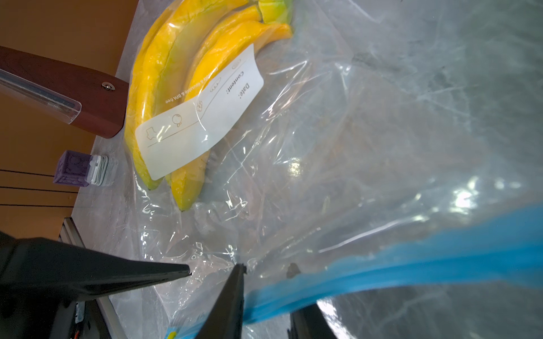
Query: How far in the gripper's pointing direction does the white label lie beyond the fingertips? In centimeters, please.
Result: about 9.6cm
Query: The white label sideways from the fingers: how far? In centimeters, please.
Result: left by 5.4cm
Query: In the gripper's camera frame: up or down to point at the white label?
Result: up
